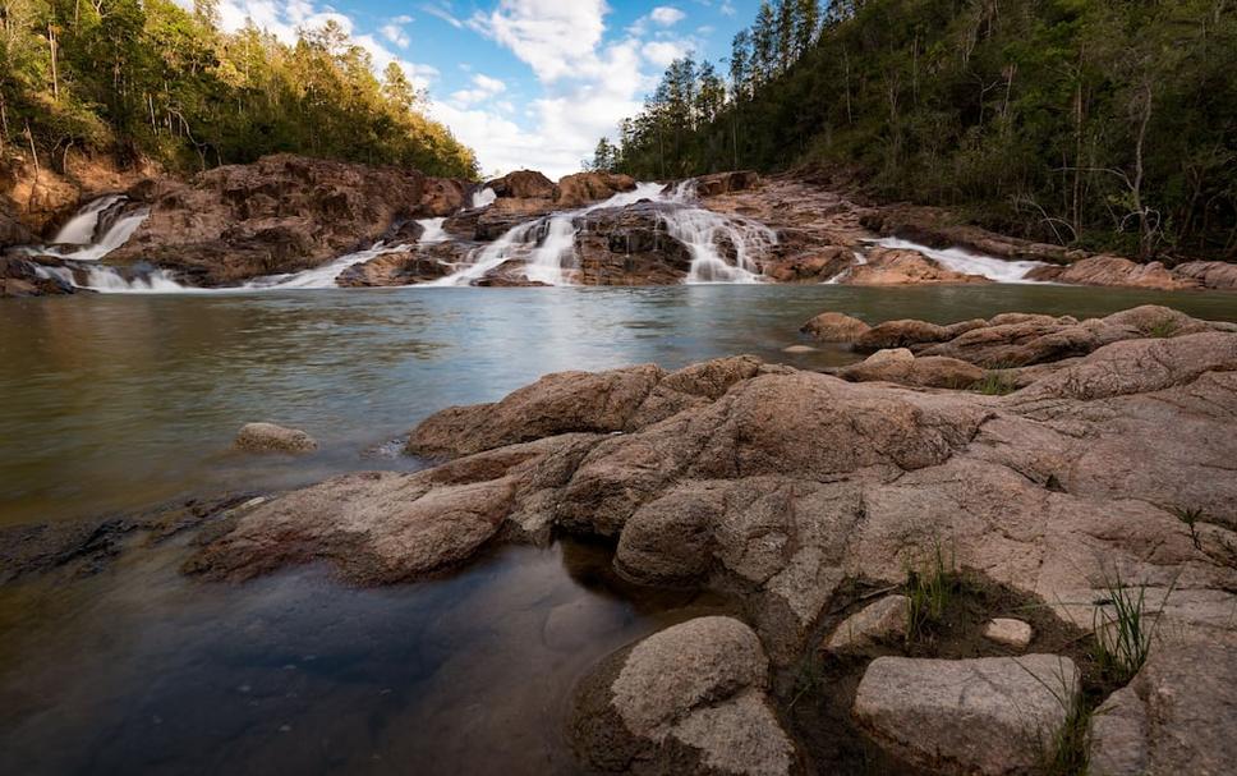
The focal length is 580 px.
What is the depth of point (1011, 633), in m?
2.23
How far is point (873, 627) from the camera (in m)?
2.34
